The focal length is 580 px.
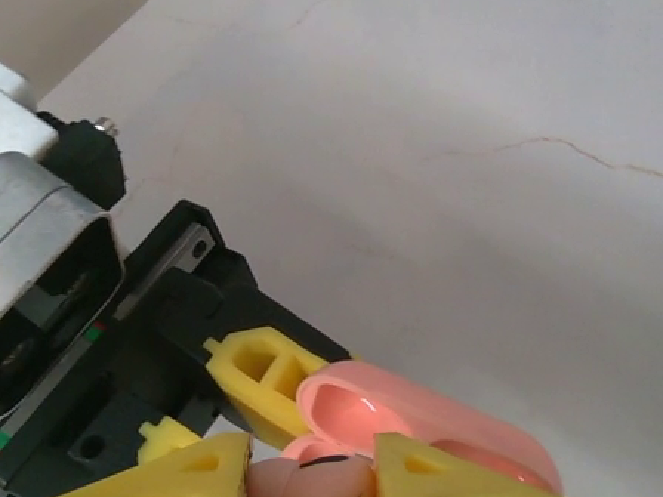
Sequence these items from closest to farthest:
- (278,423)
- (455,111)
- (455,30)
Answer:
1. (278,423)
2. (455,111)
3. (455,30)

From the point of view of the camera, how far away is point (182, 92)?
456 millimetres

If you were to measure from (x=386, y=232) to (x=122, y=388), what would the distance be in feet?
0.645

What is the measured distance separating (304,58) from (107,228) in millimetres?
337

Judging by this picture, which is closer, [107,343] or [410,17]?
[107,343]

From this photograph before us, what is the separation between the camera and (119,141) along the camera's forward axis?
0.456 meters

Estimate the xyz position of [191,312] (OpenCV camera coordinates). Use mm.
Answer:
(-39, 18, 159)

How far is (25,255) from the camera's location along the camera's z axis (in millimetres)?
100

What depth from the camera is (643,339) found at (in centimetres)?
25.5

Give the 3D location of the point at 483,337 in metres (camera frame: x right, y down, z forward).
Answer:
(0.072, 0.043, 0.279)

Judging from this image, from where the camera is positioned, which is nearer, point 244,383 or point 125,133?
point 244,383

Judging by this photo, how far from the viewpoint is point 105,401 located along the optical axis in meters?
0.154

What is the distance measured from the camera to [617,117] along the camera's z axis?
31.1 cm

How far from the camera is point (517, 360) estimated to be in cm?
26.9

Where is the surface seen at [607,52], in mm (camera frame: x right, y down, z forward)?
(155, -110, 333)

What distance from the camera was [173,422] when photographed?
0.142 m

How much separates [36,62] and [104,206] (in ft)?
1.746

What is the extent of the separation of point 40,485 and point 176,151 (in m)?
0.316

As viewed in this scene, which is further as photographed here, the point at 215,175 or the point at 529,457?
the point at 215,175

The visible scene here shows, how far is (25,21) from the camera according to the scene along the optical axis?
0.546 meters

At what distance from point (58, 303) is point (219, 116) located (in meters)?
0.311

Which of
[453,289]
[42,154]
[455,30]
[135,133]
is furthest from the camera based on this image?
[135,133]

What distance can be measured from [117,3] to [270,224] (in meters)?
0.381
